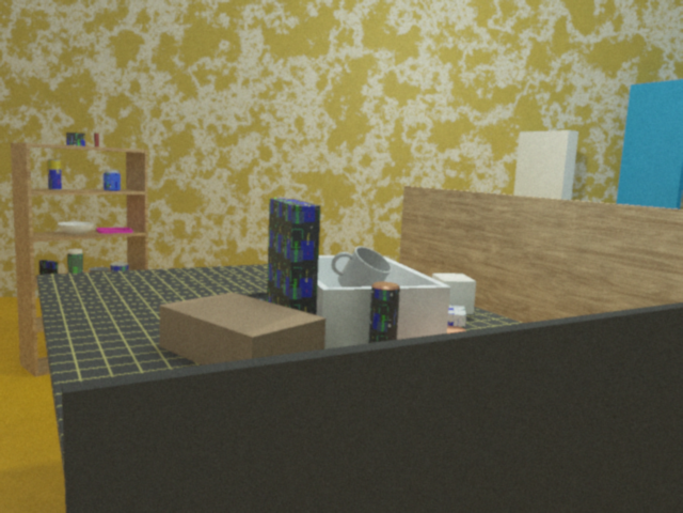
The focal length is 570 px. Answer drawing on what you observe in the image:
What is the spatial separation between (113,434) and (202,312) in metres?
0.560

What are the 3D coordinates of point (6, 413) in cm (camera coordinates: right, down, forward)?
(-124.3, 58.1, 211.3)

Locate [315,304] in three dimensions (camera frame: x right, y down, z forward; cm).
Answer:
(-5.0, 9.1, 108.9)

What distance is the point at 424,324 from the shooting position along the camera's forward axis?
1119 mm

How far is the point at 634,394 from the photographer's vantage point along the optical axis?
78.8cm

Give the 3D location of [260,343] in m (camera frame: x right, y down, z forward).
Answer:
(-0.126, 0.136, 0.891)

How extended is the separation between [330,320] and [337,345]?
0.053 metres

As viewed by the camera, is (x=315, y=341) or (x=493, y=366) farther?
(x=315, y=341)

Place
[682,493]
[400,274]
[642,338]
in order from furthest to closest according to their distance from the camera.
[400,274], [682,493], [642,338]

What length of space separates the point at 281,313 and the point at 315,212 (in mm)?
198

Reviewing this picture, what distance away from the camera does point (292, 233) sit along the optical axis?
105.1 centimetres

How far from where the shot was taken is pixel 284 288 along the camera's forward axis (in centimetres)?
110.5

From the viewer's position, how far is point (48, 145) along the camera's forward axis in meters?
2.372

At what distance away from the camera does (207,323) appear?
94.9 centimetres

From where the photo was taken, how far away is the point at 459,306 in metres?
1.361

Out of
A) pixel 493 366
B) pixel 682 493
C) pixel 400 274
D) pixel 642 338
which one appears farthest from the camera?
pixel 400 274

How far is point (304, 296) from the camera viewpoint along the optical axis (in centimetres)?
107.9

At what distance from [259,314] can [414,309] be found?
304 mm

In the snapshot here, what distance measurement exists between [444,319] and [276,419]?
66.8 centimetres

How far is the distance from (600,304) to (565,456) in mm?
849

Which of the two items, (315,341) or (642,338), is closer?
(642,338)

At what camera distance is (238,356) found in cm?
90.2

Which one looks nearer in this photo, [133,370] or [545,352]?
[545,352]
